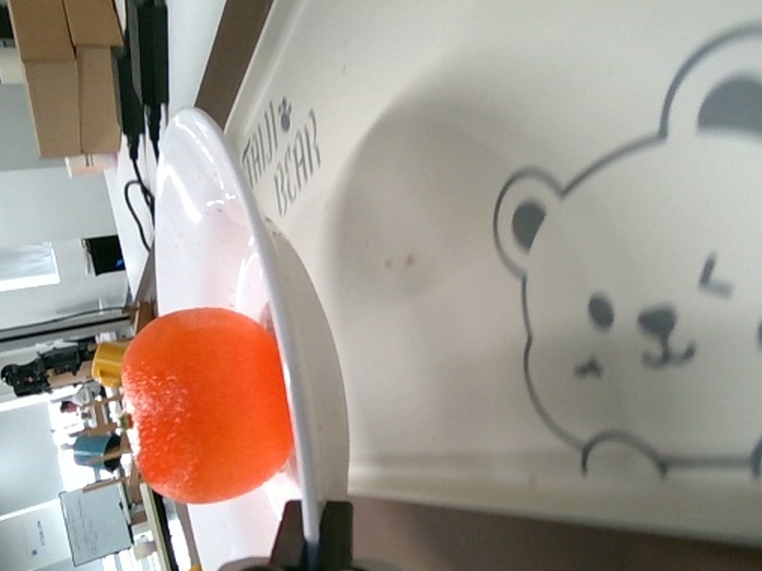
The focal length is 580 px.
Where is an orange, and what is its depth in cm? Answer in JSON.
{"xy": [203, 389], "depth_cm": 18.7}
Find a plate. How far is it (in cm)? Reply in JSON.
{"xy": [224, 256], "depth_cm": 23.4}
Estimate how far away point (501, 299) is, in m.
0.21
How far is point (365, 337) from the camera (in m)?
0.31
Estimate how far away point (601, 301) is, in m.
0.17
